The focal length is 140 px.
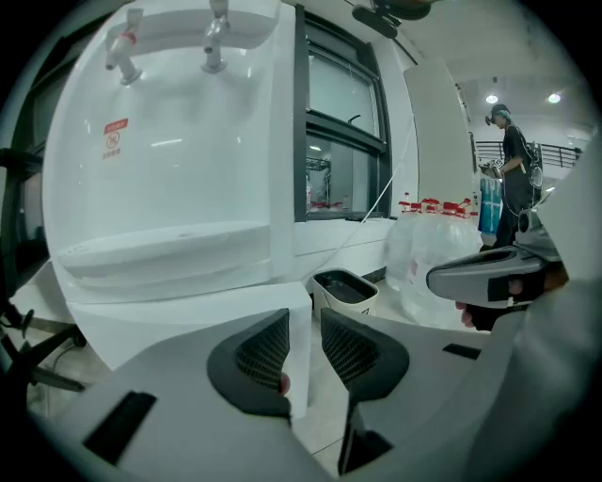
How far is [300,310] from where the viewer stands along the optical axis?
0.375 feet

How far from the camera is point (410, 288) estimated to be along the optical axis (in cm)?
52.5

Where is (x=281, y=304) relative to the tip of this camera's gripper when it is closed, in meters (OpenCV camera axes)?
(-0.025, 0.003, 0.006)

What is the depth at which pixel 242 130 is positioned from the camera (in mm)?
118

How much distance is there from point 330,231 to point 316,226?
99 millimetres

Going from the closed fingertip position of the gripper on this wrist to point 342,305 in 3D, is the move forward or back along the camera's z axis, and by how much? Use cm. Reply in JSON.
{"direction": "forward", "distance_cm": 27.9}

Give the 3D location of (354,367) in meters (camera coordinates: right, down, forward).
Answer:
(0.033, 0.080, 0.068)

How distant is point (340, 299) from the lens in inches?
19.87

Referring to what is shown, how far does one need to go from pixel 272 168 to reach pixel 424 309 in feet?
2.413

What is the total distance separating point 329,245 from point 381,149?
1.097 meters

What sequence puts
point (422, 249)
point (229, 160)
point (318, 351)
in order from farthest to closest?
point (422, 249) > point (318, 351) > point (229, 160)

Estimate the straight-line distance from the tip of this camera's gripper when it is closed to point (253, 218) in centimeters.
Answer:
9.5

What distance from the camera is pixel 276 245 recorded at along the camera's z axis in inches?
5.36

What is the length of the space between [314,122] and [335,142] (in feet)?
0.997

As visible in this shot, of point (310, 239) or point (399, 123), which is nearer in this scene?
point (310, 239)

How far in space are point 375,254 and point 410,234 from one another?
0.728 ft

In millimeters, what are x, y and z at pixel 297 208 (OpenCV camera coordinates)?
(-17, -170, 760)

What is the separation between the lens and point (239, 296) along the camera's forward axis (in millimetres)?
125

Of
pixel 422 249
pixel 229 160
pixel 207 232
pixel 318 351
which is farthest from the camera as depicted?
pixel 422 249

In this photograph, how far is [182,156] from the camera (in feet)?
0.329

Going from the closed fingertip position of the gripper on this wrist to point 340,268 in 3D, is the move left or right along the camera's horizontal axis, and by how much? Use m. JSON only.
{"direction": "right", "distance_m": 0.168}

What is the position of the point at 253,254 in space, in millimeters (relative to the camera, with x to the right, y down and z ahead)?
(-42, 13, 123)

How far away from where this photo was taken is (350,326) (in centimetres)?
7.5

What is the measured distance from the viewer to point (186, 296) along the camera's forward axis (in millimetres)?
104

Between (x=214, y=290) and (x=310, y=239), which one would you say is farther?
(x=310, y=239)

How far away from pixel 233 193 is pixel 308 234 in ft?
1.422

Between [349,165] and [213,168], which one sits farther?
[349,165]
